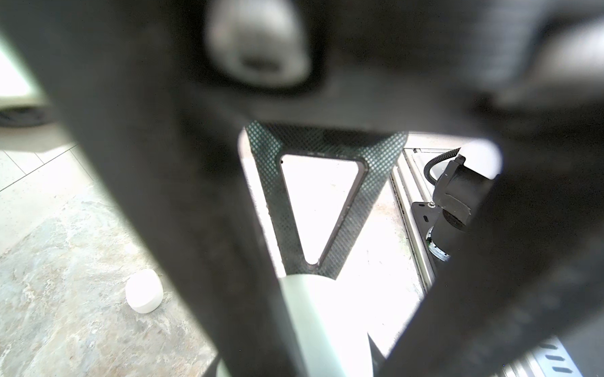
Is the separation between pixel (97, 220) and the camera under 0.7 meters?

Yes.

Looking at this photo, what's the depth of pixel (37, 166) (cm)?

Close to 46.1 centimeters.

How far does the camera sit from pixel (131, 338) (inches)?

Around 11.1 inches.

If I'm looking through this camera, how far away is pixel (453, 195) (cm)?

I'd estimate 30.2 centimeters.

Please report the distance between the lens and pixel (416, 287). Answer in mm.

Looks like 328 millimeters.

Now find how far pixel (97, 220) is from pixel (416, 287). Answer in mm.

Approximately 597 millimeters.

